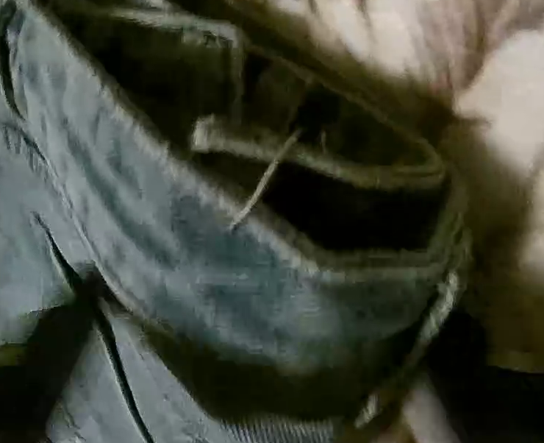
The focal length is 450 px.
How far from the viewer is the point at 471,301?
94mm

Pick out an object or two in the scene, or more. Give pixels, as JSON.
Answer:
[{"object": "pants", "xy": [192, 236]}]

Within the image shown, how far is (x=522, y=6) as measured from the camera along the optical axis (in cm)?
7.2

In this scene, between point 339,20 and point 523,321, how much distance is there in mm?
82

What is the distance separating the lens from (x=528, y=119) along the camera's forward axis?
7.8cm

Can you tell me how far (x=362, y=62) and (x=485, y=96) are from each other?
0.03 m

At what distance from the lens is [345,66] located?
10.2 cm

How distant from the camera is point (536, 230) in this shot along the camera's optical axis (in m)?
0.08

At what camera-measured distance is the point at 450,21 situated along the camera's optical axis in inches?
3.27

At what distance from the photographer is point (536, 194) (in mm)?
80

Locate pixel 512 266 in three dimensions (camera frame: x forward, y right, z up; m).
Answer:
(0.086, 0.050, -0.011)

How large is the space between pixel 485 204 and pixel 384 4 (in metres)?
0.05

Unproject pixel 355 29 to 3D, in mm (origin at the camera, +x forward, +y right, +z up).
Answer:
(98, 20, 44)

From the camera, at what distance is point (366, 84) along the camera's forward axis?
0.10 meters

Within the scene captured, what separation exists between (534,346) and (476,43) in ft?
0.22
